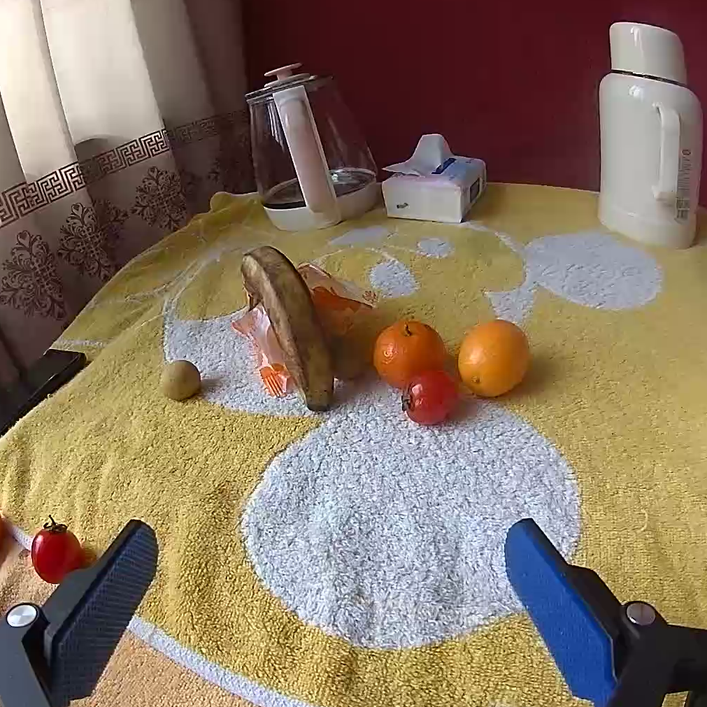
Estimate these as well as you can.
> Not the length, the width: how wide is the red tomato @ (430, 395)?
2.6 centimetres
